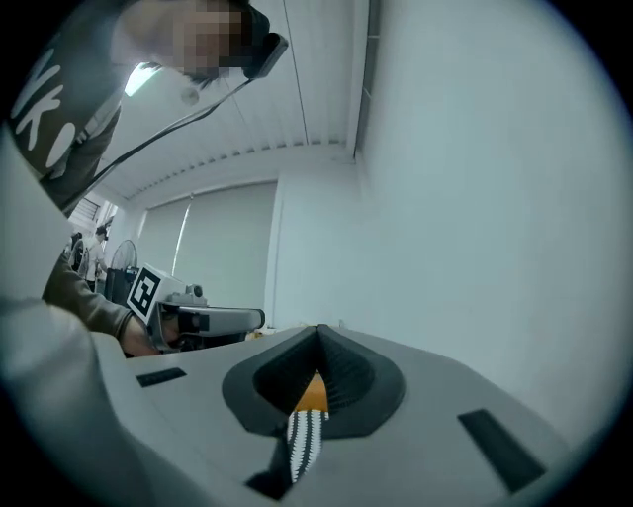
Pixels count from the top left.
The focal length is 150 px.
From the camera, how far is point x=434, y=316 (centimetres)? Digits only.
59.6

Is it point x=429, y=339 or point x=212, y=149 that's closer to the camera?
point x=429, y=339

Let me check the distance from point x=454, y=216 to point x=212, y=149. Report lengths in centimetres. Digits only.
295.2

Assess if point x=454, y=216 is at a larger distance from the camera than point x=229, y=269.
no

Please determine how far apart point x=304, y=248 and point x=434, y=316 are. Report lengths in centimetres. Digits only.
127.6

